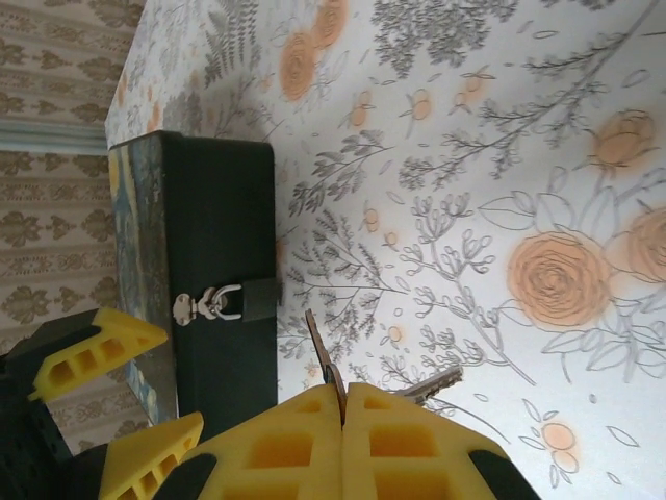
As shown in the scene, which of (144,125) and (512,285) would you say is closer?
(512,285)

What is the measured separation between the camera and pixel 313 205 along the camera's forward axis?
28.4 centimetres

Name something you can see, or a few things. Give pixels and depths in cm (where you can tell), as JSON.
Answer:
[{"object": "shackle", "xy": [224, 302], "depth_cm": 30.1}, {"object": "key", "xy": [326, 354]}, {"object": "small metal hasp", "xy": [187, 307], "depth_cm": 28.4}]

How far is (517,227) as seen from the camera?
0.567 feet

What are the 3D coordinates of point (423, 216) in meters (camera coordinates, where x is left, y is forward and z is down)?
(-0.045, 0.212, -0.017)

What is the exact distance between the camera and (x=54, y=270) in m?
0.763

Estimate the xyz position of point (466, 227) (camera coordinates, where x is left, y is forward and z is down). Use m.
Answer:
(-0.062, 0.192, -0.010)

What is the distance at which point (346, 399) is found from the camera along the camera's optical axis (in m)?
0.082

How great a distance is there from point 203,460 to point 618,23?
17.9 centimetres

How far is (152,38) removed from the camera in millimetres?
523

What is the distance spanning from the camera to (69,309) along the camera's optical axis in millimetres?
761

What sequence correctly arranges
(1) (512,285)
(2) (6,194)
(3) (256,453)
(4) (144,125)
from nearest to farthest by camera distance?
(3) (256,453) < (1) (512,285) < (4) (144,125) < (2) (6,194)

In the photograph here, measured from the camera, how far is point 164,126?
0.514 m

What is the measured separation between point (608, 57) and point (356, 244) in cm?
15.4

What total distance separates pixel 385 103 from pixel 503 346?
0.459 feet

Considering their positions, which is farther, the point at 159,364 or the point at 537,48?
the point at 159,364

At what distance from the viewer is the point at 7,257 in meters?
0.726

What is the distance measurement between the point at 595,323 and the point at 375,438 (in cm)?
12.3
